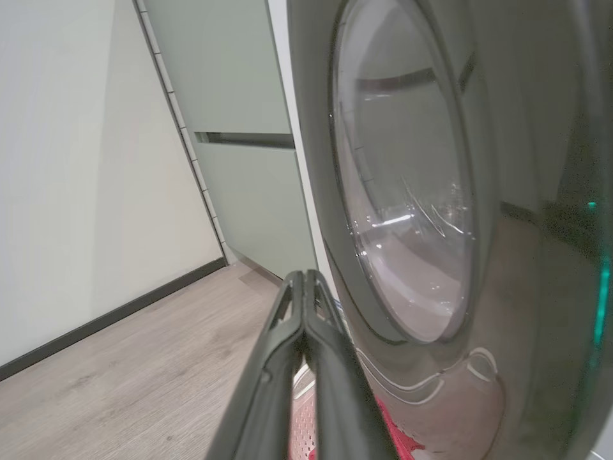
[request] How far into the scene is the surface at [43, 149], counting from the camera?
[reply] That's 85.4 centimetres.
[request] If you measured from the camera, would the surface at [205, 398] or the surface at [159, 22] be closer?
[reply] Looks like the surface at [205, 398].
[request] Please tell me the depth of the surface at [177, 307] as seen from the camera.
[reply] Looks like 106.4 centimetres.
